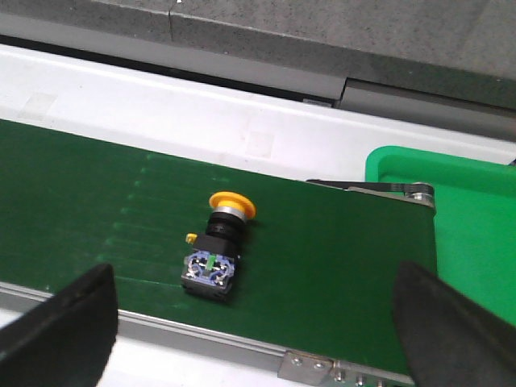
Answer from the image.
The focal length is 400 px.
1. Listing the button at column 216, row 251 and the belt at column 339, row 258 by position from left to right, someone accidentally reversed the order. Which ended up last, the belt at column 339, row 258 or the button at column 216, row 251?
the button
2. If the arm adds an item to the left end of the row formed by the belt at column 339, row 258 and the button at column 216, row 251, which one does it go next to, the button at column 216, row 251 or the belt at column 339, row 258?
the button
